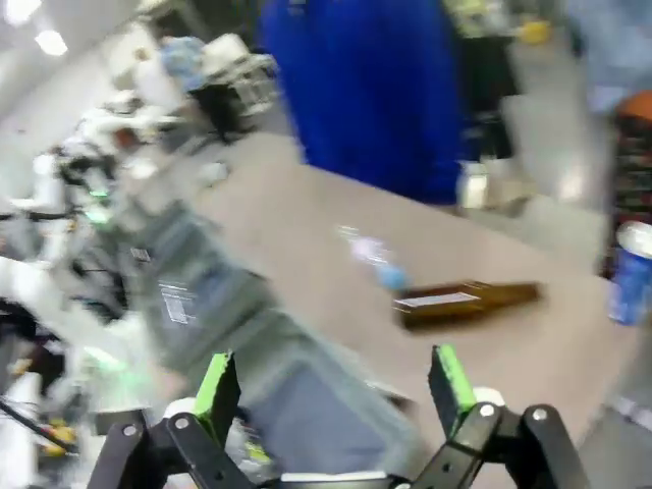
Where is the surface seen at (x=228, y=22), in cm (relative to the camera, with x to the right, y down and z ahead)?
(-153.2, -361.2, 485.6)

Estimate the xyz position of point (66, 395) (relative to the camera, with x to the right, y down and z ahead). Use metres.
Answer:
(-0.839, 0.465, 0.911)

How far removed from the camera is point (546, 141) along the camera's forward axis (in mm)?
2025

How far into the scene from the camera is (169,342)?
2.158 ft

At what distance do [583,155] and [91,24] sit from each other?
17.711ft

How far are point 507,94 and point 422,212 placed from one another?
3.829 ft

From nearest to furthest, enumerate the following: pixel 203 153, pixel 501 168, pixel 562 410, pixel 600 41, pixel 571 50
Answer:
pixel 562 410 < pixel 600 41 < pixel 501 168 < pixel 571 50 < pixel 203 153

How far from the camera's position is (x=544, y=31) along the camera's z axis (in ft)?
10.017

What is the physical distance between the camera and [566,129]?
2005mm

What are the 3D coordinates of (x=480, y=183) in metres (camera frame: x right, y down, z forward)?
(0.910, -0.403, 2.009)

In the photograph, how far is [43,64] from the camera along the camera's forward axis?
3170 millimetres

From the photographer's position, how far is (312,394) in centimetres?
47.4

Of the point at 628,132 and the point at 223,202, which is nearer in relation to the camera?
the point at 628,132

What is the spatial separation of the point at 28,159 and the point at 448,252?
18.614 feet

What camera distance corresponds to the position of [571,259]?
4.559 feet

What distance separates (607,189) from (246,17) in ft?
18.399

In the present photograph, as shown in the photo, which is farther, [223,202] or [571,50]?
[571,50]

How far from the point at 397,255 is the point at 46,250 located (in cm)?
266.0

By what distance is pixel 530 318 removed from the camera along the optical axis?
1.377 feet

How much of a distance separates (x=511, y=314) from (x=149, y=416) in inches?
30.77

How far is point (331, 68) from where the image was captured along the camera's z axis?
72.2cm

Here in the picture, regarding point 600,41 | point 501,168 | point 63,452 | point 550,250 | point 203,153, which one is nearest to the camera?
point 600,41

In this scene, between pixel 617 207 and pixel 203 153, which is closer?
pixel 617 207
